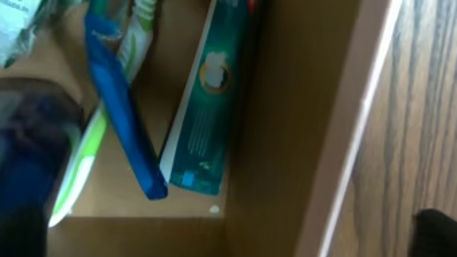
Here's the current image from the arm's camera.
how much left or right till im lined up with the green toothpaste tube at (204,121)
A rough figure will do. From here, 1 cm to the left.
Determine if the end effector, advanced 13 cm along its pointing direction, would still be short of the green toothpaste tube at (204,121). No
